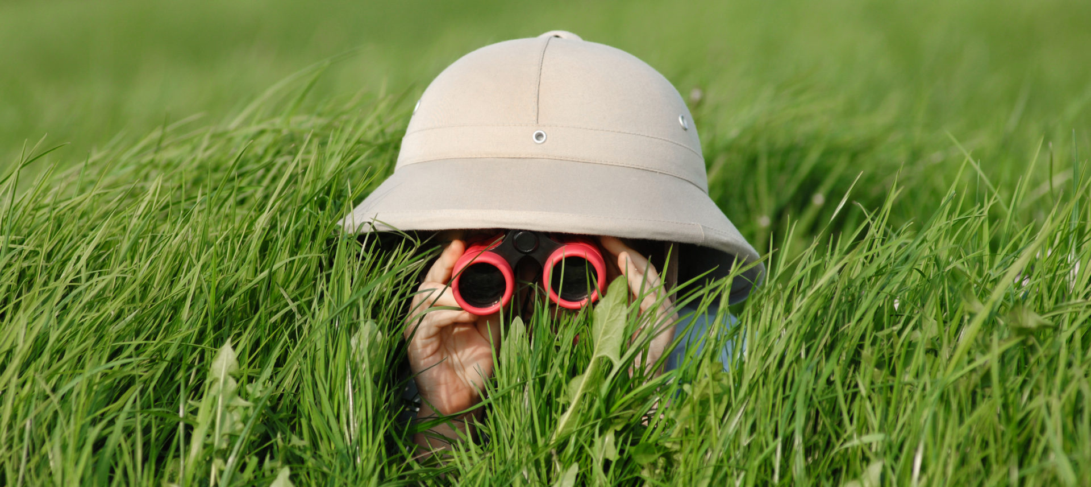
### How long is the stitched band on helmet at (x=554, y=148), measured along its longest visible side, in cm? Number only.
22.9

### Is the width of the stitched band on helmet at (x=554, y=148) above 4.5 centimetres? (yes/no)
no

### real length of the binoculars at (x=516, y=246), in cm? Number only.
10.6

